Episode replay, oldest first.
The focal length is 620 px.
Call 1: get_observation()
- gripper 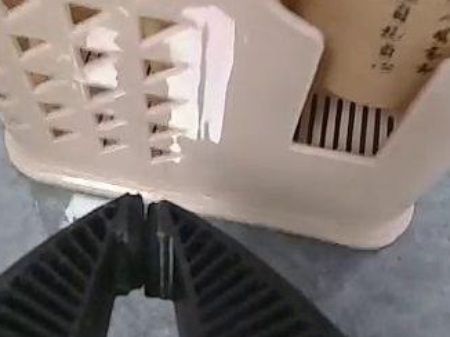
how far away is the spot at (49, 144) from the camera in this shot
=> 19.6 cm.
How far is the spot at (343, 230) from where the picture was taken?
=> 21.0 cm.
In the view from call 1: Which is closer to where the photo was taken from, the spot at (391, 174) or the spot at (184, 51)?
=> The spot at (184, 51).
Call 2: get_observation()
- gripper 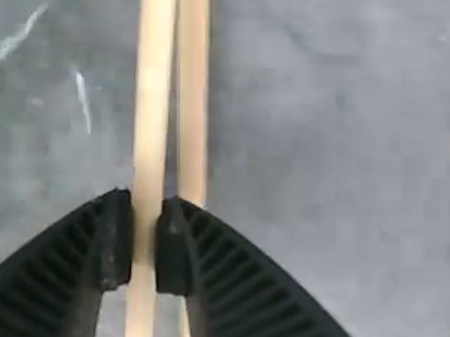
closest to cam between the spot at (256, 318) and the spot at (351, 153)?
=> The spot at (256, 318).
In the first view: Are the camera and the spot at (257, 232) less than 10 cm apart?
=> No.
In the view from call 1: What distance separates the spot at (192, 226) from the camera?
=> 12.3 cm.
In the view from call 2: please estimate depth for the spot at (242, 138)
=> 13.4 cm.
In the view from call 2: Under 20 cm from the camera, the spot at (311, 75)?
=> Yes.
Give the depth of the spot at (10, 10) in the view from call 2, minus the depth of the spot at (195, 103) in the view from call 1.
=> -3.6 cm.
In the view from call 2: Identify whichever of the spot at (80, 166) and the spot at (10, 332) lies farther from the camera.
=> The spot at (80, 166).
